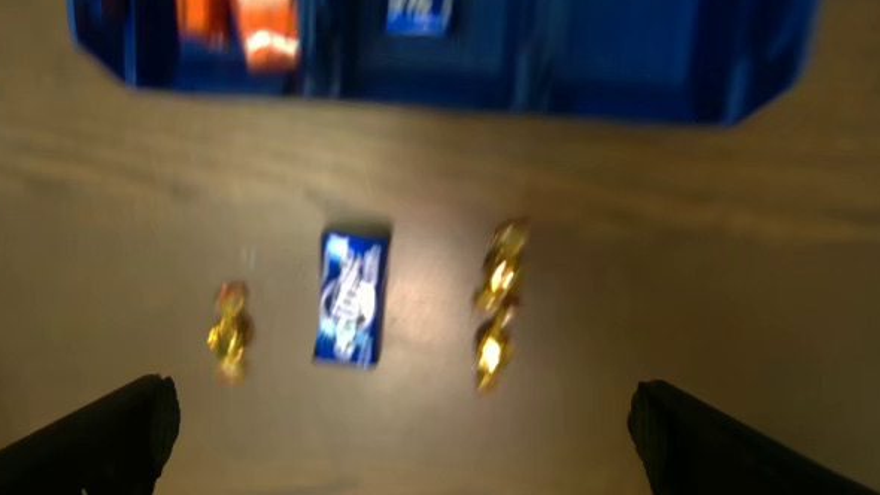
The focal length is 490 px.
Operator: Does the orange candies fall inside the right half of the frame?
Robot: no
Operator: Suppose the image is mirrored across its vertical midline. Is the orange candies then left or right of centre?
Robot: right
